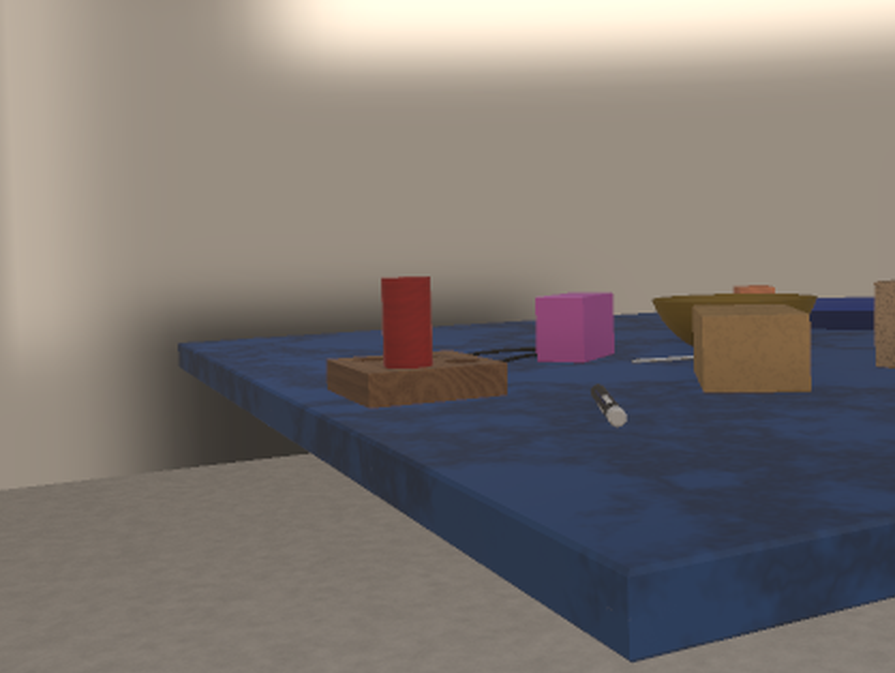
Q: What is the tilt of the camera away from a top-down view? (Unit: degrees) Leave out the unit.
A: 85
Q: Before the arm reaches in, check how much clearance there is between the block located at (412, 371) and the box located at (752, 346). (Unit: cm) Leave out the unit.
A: 13.3
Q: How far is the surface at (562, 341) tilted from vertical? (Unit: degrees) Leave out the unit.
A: 0
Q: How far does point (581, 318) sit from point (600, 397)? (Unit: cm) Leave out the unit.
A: 26.3
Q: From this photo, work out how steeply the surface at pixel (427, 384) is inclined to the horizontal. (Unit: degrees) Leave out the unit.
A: 90
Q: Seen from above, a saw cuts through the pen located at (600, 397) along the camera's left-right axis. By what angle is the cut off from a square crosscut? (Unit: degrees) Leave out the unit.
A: 3
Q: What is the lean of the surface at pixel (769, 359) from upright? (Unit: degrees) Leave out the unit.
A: 0
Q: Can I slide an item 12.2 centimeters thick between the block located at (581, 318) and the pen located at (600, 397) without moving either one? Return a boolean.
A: true
